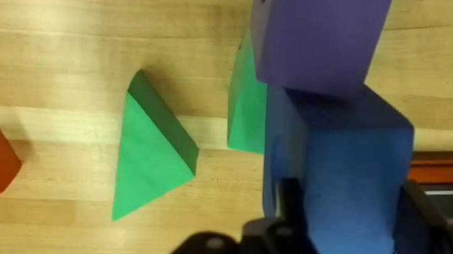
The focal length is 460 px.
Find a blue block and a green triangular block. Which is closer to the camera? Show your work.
Blue block: at (339, 142), depth ≈ 14.6 cm
Green triangular block: at (158, 151), depth ≈ 29.6 cm
Compare the depths: 14.6 < 29.6
Answer: blue block
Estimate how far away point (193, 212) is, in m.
0.372
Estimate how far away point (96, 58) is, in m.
0.303
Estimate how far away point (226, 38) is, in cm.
30.0
